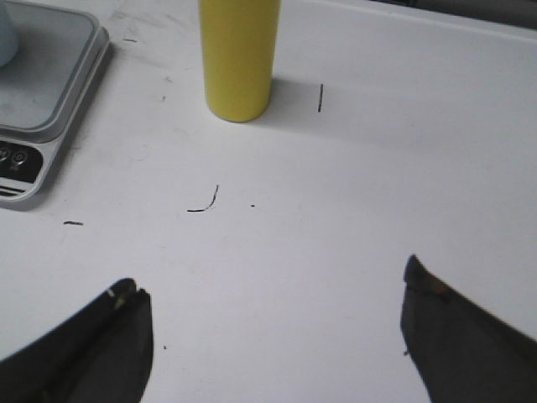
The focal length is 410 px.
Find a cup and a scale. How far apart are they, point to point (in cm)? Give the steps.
Cup: pixel (239, 28), depth: about 30.3 cm
Scale: pixel (45, 81), depth: about 35.9 cm
Difference in the image plane: about 17.2 cm
Depth difference = 35.9 - 30.3 = 5.6 cm
Distance = sqrt(difference in the image plane^2 + depth difference^2) = sqrt(17.2^2 + 5.6^2) = 18.1 cm
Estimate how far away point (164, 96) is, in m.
0.410
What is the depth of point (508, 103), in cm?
44.8
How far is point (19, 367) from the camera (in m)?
0.072
